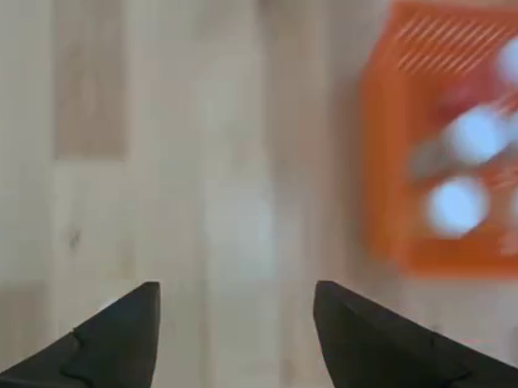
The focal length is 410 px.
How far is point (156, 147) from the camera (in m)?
0.255
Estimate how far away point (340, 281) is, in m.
0.256
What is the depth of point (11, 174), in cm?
24.5
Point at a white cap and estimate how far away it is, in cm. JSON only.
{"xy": [461, 197], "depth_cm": 20.1}
